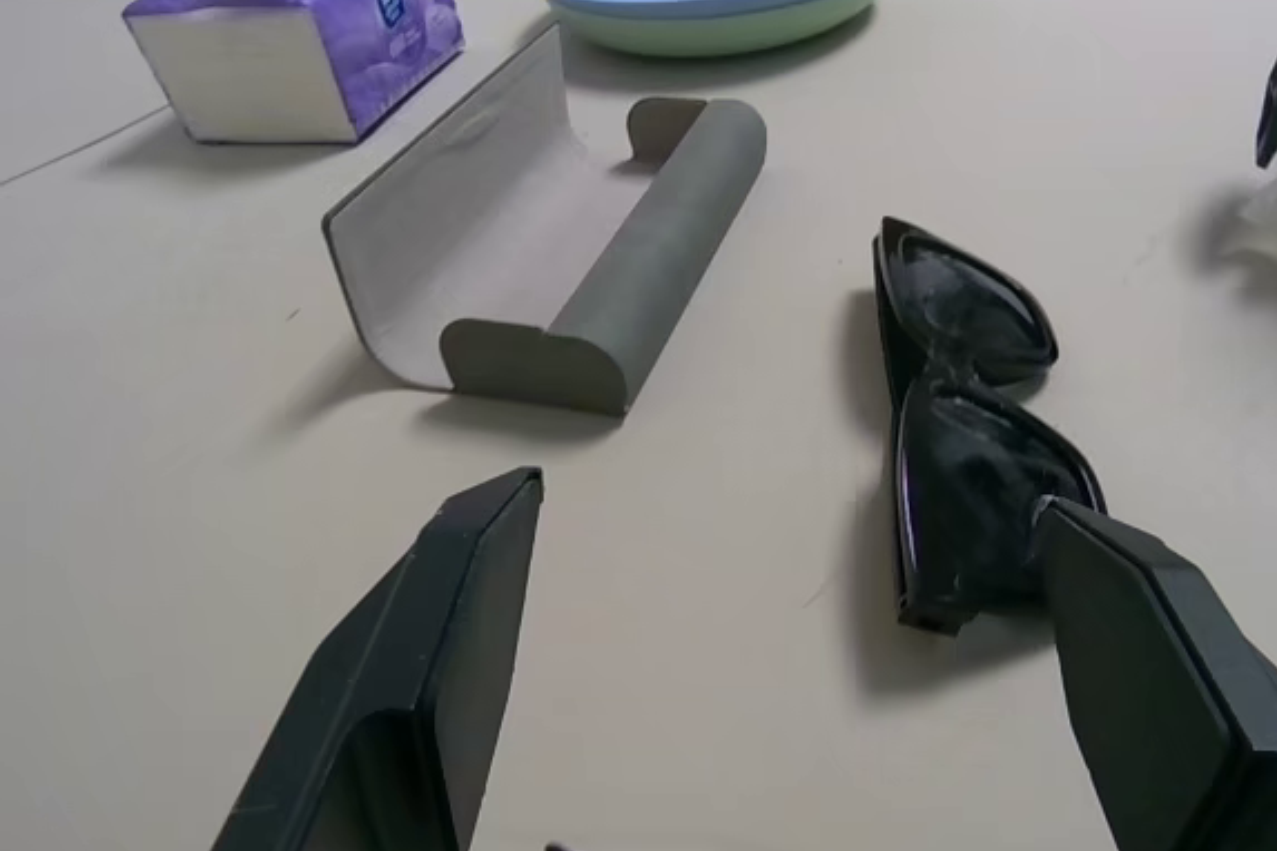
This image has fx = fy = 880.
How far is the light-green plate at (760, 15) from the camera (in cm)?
42.5
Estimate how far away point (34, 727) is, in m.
0.191
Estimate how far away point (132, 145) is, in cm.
42.1
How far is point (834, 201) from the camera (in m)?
0.316
